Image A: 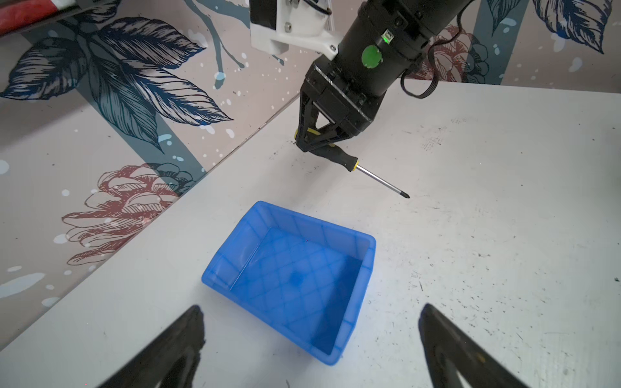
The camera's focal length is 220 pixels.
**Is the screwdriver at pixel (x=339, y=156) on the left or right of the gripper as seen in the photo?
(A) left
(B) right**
B

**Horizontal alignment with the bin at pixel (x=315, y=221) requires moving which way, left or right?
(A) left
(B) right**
B

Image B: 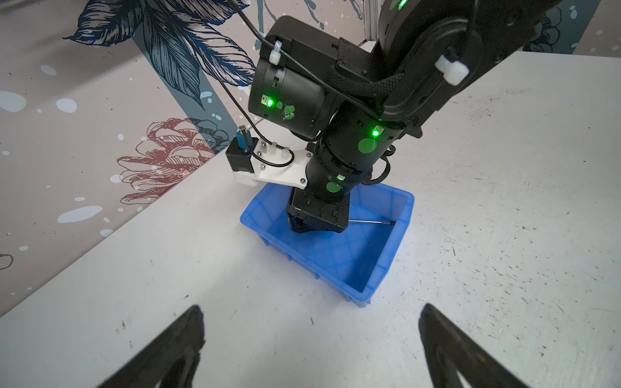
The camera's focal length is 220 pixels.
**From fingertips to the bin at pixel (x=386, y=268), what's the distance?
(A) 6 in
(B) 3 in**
A

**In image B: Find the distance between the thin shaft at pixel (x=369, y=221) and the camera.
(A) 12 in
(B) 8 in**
A

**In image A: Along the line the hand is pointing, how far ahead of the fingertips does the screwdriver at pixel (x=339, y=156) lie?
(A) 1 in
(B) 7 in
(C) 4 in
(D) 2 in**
B

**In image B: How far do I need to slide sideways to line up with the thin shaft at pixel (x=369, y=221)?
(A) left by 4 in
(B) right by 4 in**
B

